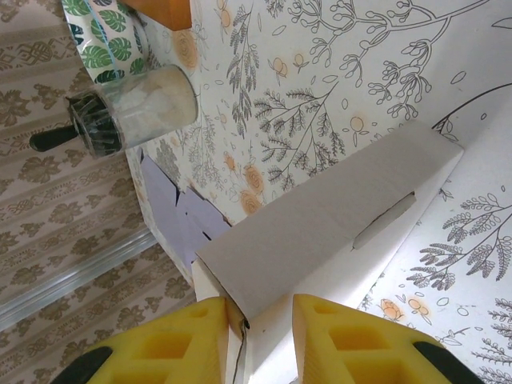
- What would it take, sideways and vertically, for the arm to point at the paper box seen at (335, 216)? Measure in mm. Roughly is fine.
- 26 millimetres right, 17 millimetres up.
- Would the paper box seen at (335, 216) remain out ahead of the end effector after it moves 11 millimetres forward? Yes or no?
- Yes.
